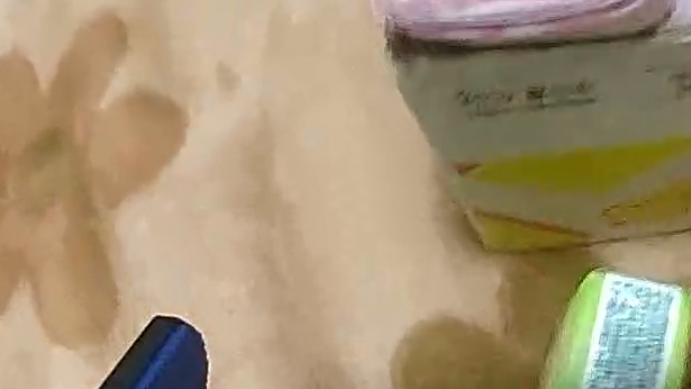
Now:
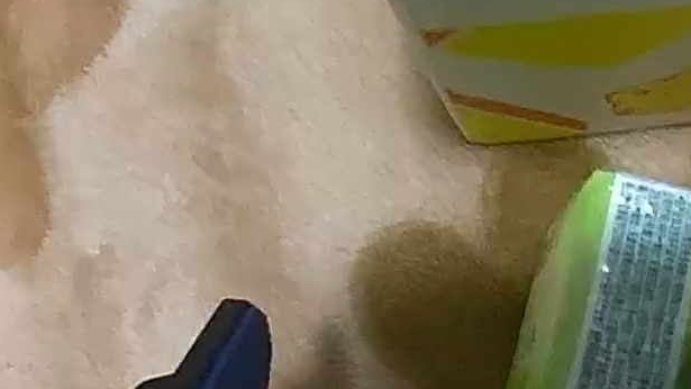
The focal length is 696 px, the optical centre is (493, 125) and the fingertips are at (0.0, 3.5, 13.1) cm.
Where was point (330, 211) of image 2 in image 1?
[372, 307]
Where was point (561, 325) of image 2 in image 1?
out of view
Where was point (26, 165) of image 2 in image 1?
[96, 260]
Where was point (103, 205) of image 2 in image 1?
[169, 298]
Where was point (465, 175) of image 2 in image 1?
[487, 277]
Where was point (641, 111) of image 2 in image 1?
[634, 222]
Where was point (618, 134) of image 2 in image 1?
[616, 241]
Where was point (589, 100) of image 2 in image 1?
[589, 215]
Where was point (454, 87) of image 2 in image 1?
[479, 206]
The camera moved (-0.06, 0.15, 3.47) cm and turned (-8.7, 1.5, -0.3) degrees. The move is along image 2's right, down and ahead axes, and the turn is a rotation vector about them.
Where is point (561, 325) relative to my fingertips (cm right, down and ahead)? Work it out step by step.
In image 1: out of view, so can't triangulate
Depth by eye: about 11.3 cm
Right of the camera: about 1.1 cm
Down from the camera: about 3.4 cm
From the fingertips = (right, down, depth) - fingertips = (1.1, 3.4, 11.3) - (0.0, 3.5, 13.1) = (1.1, -0.1, -1.8) cm
Between the fingers? yes
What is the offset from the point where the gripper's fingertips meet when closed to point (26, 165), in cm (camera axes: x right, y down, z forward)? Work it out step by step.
In image 1: (96, 260)
Lens distortion: too large to triangulate
Depth by eye: about 19.0 cm
Right of the camera: about -15.3 cm
Down from the camera: about 1.3 cm
From the fingertips = (right, down, depth) - fingertips = (-15.3, 1.3, 19.0) - (0.0, 3.5, 13.1) = (-15.3, -2.2, 5.9) cm
Between the fingers? no
